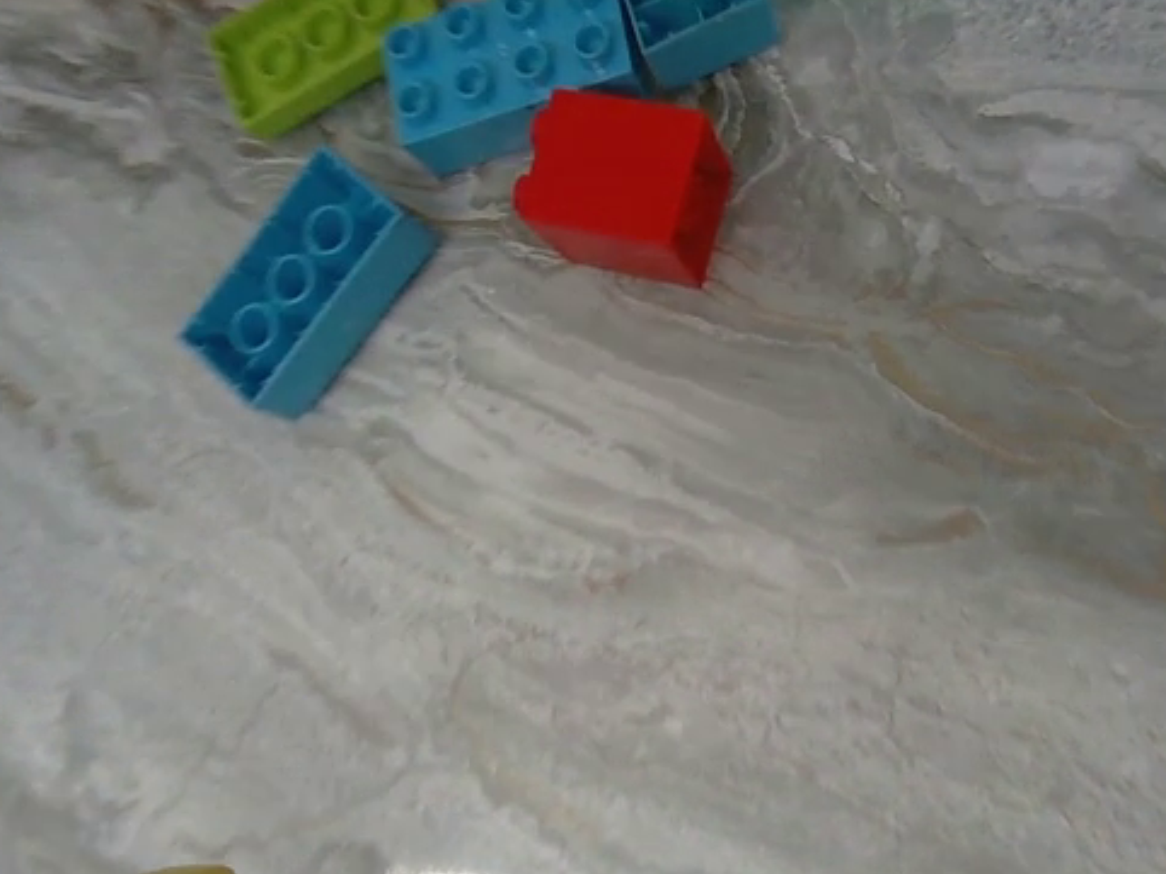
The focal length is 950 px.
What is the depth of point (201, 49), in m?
0.28
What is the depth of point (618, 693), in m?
0.24
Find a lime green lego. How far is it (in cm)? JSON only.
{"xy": [318, 37], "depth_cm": 26.1}
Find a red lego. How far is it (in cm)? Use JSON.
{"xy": [622, 182], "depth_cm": 21.4}
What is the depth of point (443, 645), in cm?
25.1
